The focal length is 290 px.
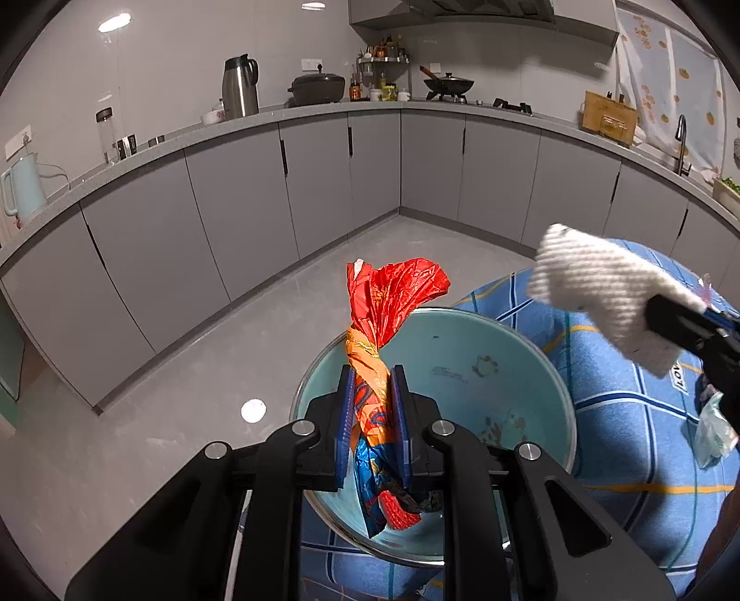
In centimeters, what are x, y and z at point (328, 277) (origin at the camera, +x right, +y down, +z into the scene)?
(-20.5, -12.6, 135.7)

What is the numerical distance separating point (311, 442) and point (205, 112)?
166.7cm

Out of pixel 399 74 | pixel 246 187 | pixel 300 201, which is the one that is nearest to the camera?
pixel 246 187

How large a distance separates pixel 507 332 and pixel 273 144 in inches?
42.35

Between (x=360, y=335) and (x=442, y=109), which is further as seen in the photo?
(x=442, y=109)

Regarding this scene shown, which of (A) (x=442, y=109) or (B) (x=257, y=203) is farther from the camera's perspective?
(A) (x=442, y=109)

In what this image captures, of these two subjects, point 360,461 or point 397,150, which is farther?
point 397,150

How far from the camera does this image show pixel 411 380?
326 mm

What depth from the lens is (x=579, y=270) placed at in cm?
11.8

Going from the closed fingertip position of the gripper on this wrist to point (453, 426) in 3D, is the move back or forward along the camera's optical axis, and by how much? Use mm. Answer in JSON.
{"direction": "back", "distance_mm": 52}

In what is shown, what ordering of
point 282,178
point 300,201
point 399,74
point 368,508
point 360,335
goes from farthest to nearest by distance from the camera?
1. point 399,74
2. point 300,201
3. point 282,178
4. point 360,335
5. point 368,508

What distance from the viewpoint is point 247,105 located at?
2.580 ft

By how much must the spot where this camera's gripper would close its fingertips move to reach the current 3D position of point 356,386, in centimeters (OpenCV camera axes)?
(-0.6, 0.1, -1.1)

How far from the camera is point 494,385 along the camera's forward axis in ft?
0.905

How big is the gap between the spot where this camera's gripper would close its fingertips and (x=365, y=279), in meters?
0.068

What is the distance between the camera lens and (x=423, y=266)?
17.1 cm

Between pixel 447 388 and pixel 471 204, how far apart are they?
144.0 centimetres

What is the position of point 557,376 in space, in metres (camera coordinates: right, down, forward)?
(0.158, 0.061, 0.200)

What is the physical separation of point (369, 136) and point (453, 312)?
1.378 meters

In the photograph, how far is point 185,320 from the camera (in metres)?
0.951

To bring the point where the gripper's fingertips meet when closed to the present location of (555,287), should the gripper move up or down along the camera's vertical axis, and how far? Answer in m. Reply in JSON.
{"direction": "up", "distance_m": 0.044}

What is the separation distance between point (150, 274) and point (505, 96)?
2.181m

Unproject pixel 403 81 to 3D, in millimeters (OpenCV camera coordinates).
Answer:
(255, -1751, 1733)

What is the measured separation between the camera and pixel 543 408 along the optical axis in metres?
0.203

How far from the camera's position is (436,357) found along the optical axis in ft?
0.997

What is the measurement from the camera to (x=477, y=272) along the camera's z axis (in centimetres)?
136.9

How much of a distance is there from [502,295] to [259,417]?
78.6cm
